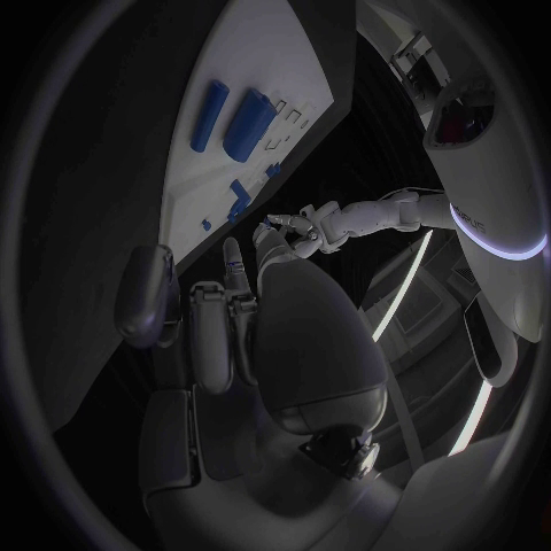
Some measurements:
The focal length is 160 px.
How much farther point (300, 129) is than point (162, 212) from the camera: 0.13 meters.
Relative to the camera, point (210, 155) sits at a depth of 0.14 meters.
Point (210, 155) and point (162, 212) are 0.07 meters apart.
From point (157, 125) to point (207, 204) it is 0.14 meters.
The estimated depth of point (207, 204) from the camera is 0.21 meters.
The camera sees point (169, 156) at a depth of 0.10 meters.
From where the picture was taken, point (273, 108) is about 0.12 meters away.
